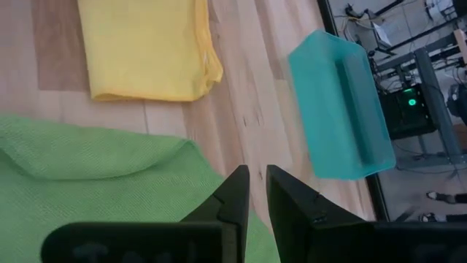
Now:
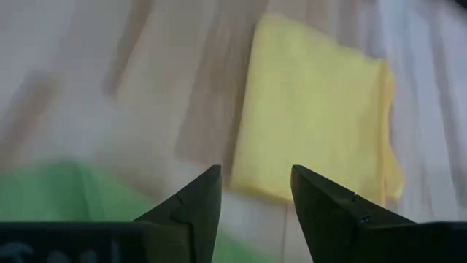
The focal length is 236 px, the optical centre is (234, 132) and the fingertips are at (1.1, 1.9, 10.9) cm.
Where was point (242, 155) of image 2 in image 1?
[94, 73]
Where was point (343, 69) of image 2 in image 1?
out of view
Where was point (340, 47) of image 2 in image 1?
out of view
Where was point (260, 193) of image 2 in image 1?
[118, 98]
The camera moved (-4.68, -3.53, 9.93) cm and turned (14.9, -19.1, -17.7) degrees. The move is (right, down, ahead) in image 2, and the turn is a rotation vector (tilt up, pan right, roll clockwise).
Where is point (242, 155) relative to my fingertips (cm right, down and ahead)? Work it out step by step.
Same point in image 1: (94, 73)
Lens distortion: small
With the camera's turn undone = (94, 73) rotated by (-14.9, 19.1, 17.7) degrees = (200, 116)
Shift in x = 200 - 242 = -42 px
Pixels from centre = 200 - 234 = -34 px
Depth = (focal length * move right - pixels from centre * move ahead) / shift = (236 * (-4.68) - (-34) * 9.93) / (-42) = (-1104.48 - (-337.62)) / (-42) = -766.86 / (-42) = 18.3 cm
Right of the camera = (x - centre x) * depth / focal length = (242 - 234) * 18.3 / 236 = 0.6 cm
Down from the camera = (y - centre y) * depth / focal length = (155 - 132) * 18.3 / 236 = 1.8 cm
From the fingertips = (right, down, depth) - fingertips = (0.6, 1.8, 18.3) - (1.1, 1.9, 10.9) = (-0.5, -0.1, 7.4) cm
Between the fingers? no
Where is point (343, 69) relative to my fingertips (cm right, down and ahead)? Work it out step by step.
Same point in image 1: out of view, so can't triangulate
Depth ~ 24.0 cm
Right of the camera = (x - centre x) * depth / focal length = (343 - 234) * 24.0 / 236 = 11.1 cm
Down from the camera = (y - centre y) * depth / focal length = (69 - 132) * 24.0 / 236 = -6.4 cm
From the fingertips = (right, down, depth) - fingertips = (11.1, -6.4, 24.0) - (1.1, 1.9, 10.9) = (10.0, -8.3, 13.1) cm
Between the fingers? no
